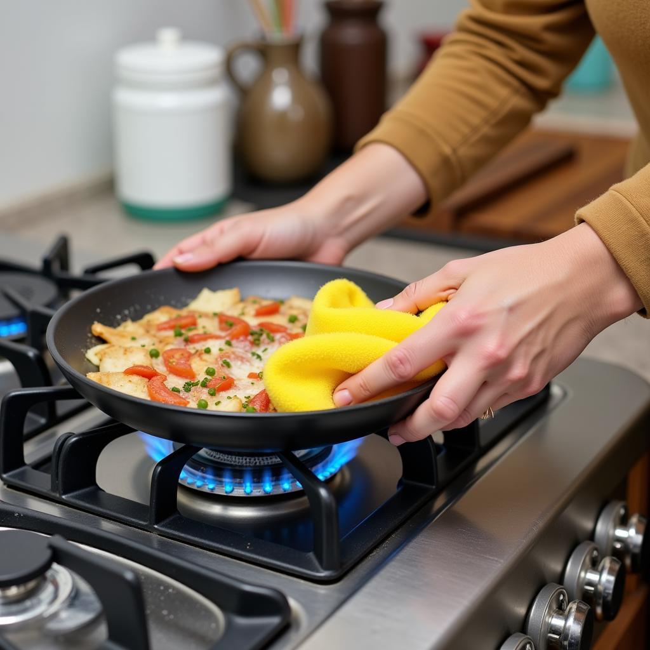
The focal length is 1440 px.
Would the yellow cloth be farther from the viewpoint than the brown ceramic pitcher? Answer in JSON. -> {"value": false}
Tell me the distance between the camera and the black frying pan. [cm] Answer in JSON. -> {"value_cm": 94.1}
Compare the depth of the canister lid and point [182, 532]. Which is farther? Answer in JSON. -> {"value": "canister lid"}
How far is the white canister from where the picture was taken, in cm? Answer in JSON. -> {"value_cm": 161.8}
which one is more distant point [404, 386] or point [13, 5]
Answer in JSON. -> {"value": "point [13, 5]"}
